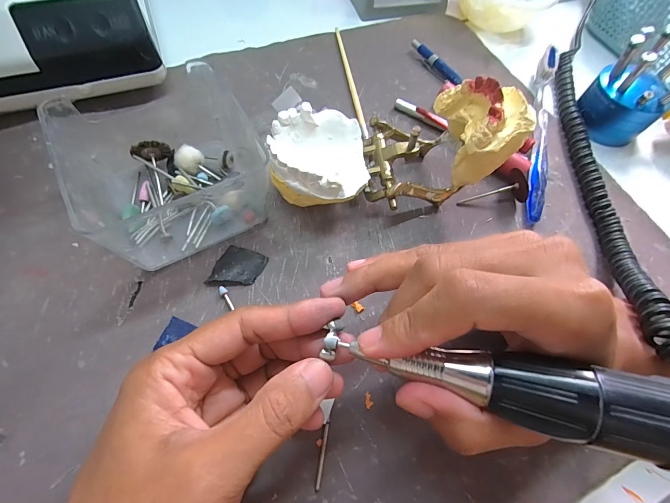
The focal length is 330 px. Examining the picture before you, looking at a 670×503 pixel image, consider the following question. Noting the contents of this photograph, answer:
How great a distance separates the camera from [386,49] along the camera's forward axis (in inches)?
12.73

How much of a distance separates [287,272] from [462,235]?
4.95 inches

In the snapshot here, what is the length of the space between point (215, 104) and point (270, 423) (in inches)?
9.53

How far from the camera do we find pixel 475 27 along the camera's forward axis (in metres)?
0.35

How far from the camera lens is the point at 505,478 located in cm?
17.4

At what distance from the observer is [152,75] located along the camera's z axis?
0.827ft

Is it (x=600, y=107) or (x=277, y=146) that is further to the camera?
(x=600, y=107)

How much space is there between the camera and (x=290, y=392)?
12.5 cm

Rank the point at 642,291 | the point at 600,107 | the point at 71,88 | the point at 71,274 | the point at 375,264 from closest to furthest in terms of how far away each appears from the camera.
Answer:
1. the point at 375,264
2. the point at 642,291
3. the point at 71,274
4. the point at 71,88
5. the point at 600,107

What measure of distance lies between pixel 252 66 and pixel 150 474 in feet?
0.98

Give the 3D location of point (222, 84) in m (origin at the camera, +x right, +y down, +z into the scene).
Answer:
(-0.093, -0.137, 0.276)

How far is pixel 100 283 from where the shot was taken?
0.20 meters

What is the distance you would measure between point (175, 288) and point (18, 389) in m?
0.09

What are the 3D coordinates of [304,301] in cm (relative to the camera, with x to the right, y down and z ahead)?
(-1.3, 2.1, 14.4)

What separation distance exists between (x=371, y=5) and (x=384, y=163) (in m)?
0.22

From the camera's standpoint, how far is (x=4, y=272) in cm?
20.0

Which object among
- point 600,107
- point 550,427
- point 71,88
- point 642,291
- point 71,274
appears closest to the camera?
point 550,427

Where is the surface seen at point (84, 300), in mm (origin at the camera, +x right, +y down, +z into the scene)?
(-147, 29, 197)

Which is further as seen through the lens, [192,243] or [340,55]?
[340,55]

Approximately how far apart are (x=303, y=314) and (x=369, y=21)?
331 millimetres

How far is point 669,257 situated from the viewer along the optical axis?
23.9 cm

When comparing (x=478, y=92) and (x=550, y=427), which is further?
(x=478, y=92)

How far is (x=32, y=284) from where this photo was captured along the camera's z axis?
198mm
